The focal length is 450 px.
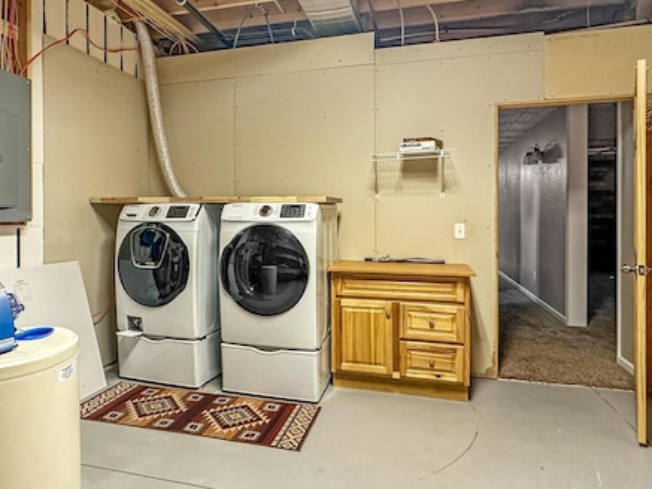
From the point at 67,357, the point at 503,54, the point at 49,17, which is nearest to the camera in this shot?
the point at 67,357

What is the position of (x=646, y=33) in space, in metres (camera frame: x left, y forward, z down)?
(-2.24, 3.26, -1.49)

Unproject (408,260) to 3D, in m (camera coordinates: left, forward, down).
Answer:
(-0.63, 3.57, 0.12)

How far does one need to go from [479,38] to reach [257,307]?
2.69m

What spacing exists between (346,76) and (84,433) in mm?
3114

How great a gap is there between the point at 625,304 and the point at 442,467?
238 cm

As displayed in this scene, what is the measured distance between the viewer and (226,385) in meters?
3.14

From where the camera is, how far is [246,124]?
12.5 feet

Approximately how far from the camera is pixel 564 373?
3.66 m

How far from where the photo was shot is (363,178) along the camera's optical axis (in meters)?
3.65

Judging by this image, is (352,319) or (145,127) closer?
(352,319)

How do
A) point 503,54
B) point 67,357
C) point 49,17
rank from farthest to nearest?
point 503,54 > point 49,17 > point 67,357

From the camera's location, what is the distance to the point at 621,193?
147 inches

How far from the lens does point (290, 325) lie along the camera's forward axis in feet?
9.83

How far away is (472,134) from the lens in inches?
137

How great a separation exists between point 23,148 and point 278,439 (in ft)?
7.56

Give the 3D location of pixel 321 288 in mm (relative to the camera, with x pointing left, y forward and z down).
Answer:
(42, 3123, 301)

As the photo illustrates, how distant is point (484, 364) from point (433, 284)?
955 millimetres

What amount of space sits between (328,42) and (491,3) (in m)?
1.36

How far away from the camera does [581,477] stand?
2.27m

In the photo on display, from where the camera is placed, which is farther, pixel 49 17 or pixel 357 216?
pixel 357 216

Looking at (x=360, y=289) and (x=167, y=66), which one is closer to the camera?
(x=360, y=289)

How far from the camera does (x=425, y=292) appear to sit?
3046 millimetres
